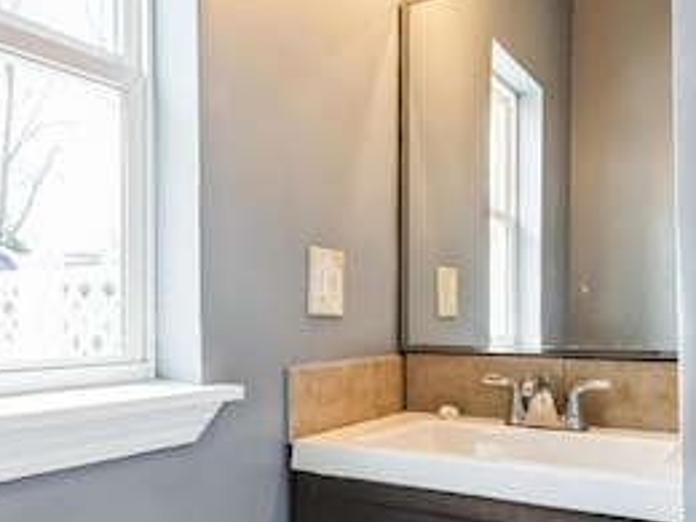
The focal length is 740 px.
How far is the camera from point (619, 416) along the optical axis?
1.62 m

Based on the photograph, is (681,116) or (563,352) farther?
(563,352)

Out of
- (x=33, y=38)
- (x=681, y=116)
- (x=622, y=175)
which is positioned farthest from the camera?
(x=622, y=175)

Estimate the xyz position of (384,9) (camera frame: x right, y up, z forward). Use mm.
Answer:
(74, 601, 1846)

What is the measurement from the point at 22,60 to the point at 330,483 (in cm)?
90

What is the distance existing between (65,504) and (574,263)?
1196 millimetres

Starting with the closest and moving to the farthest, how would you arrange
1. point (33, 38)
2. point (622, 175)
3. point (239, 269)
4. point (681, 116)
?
point (681, 116)
point (33, 38)
point (239, 269)
point (622, 175)

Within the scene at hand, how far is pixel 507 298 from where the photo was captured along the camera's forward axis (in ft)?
5.77

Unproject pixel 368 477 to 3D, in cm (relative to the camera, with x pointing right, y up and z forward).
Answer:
(3, -40, 133)

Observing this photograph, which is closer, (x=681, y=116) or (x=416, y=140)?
(x=681, y=116)

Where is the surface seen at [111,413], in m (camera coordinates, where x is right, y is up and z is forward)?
(-0.33, -0.21, 0.96)

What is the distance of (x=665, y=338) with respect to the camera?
1.59m

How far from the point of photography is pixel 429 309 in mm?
1831

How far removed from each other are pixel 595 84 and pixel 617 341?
0.55 m

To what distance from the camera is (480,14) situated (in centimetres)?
182

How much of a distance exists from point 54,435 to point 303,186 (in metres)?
0.77

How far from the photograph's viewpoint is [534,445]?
159 cm

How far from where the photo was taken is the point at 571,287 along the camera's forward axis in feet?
5.55

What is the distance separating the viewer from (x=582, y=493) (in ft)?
3.78

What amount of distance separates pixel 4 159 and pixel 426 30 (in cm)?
117

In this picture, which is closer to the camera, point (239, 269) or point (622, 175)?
point (239, 269)

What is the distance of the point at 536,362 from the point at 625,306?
0.72 feet

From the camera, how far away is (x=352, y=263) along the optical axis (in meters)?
1.66
